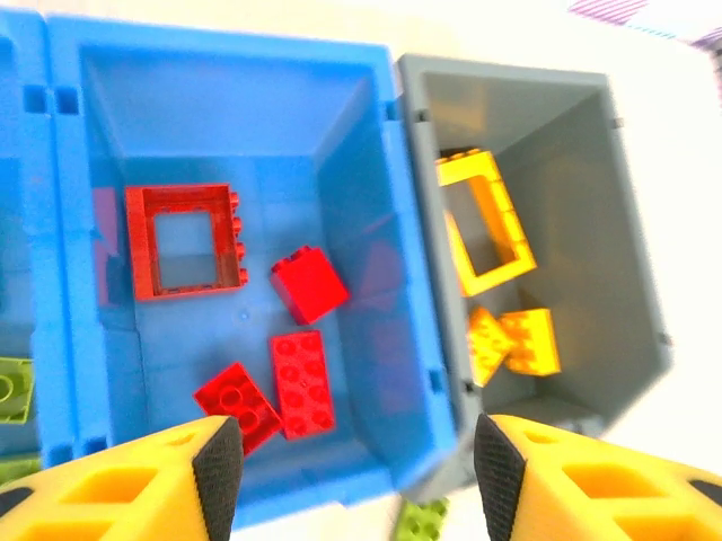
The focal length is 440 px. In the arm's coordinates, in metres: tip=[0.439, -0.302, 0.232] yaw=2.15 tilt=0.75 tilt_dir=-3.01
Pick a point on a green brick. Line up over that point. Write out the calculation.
Green brick: pixel (420, 523)
Going straight down, the gripper lands at: (238, 392)
Error right in the image: about 0.126 m
Error up in the image: about -0.090 m
Image right, in the arm's axes = (cos(yaw), sin(yaw)) = (cos(2.15), sin(2.15)) = (-0.547, 0.837)
Image up, in the arm's axes = (-sin(yaw), cos(yaw)) = (-0.837, -0.547)
Move = error right * image right + error up * image up = 0.126 * (-0.547, 0.837) + (-0.090) * (-0.837, -0.547) = (0.006, 0.155) m
New position = tip + move = (0.439, -0.302) + (0.006, 0.155) = (0.445, -0.147) m
Distance to move = sqrt(0.006^2 + 0.155^2) = 0.155 m
Lined up before moving (within 0.02 m)? 0.155 >= 0.02, so no
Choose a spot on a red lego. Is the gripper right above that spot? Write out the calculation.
Red lego: pixel (305, 278)
Going straight down, the gripper lands at: (238, 392)
Error right in the image: about 0.035 m
Error up in the image: about 0.068 m
Image right, in the arm's axes = (cos(yaw), sin(yaw)) = (cos(2.15), sin(2.15)) = (-0.547, 0.837)
Image up, in the arm's axes = (-sin(yaw), cos(yaw)) = (-0.837, -0.547)
Move = error right * image right + error up * image up = 0.035 * (-0.547, 0.837) + 0.068 * (-0.837, -0.547) = (-0.076, -0.008) m
New position = tip + move = (0.439, -0.302) + (-0.076, -0.008) = (0.363, -0.310) m
Distance to move = sqrt((-0.076)^2 + (-0.008)^2) = 0.076 m
Lined up (within 0.02 m)? 0.076 >= 0.02, so no
